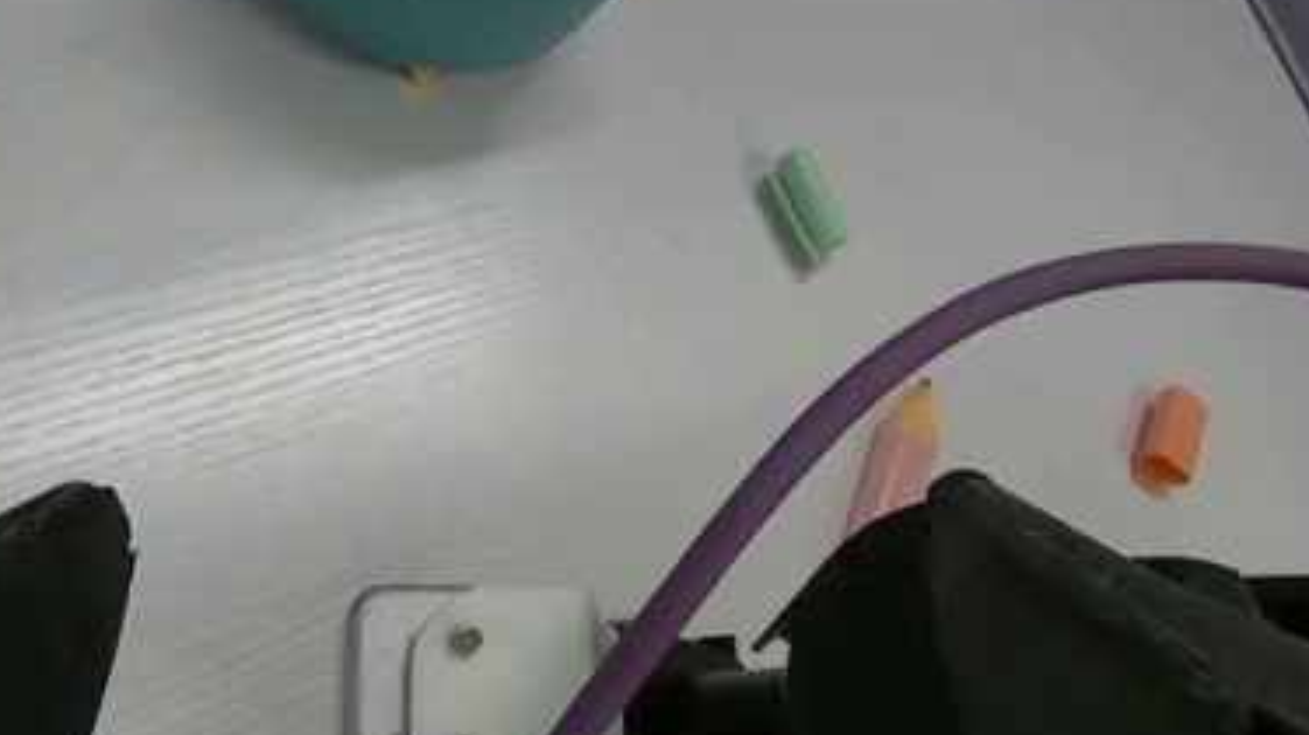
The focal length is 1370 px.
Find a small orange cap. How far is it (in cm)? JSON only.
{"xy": [1170, 442], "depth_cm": 57.4}
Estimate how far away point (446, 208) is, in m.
0.466
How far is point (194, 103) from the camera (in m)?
0.436
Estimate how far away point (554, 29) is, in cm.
45.4
